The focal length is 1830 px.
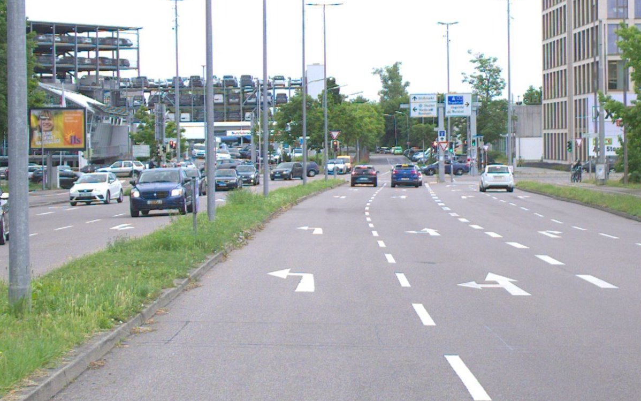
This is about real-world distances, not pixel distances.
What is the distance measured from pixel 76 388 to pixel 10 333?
7.71ft

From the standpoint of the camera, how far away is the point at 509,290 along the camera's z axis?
24.2m

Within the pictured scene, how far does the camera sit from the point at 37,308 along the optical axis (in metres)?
16.6

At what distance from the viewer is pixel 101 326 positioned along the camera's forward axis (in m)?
15.4

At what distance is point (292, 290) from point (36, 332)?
8720mm

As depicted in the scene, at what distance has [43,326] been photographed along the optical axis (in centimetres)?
1568

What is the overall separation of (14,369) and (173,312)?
7385 mm

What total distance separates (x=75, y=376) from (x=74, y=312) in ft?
11.9

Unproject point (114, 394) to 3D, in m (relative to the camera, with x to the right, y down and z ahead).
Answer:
(-1.41, 1.32, 12.56)

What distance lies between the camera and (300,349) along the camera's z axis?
15.9m

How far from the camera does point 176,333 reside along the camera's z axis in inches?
675

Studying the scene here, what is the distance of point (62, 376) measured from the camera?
12.5 m

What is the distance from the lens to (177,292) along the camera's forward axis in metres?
21.0

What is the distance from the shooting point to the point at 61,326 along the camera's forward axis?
14.5 metres

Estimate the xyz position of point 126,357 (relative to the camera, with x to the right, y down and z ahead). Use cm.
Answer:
(-159, 127, 1501)

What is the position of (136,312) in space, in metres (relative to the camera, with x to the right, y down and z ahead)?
(-1.71, 1.04, 17.12)
